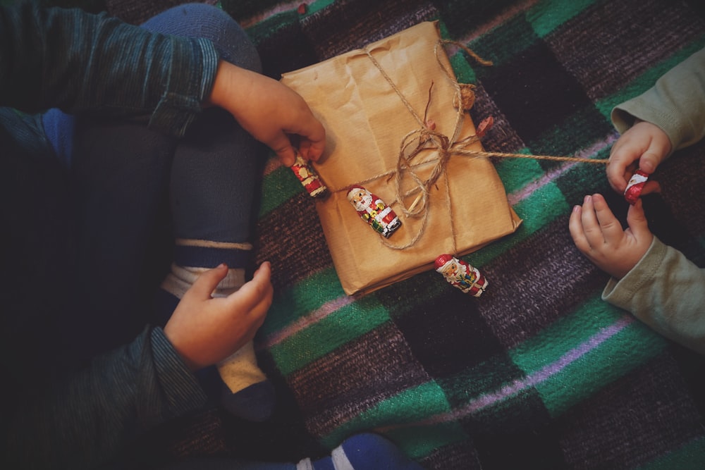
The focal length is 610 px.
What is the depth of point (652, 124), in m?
0.607
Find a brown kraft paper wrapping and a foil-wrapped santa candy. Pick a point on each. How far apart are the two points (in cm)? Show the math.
Brown kraft paper wrapping: pixel (377, 158), depth ≈ 61.8 cm
Foil-wrapped santa candy: pixel (461, 275), depth ≈ 60.7 cm
Difference in the image plane ≈ 14.5 cm
Depth difference = 61.8 - 60.7 = 1.1 cm
Straight-line distance = √(difference in the image plane² + depth difference²) = √(14.5² + 1.1²) = 14.5 cm
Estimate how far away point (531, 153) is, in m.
0.666
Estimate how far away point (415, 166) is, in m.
0.617
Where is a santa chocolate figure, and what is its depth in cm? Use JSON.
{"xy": [374, 211], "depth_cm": 59.4}
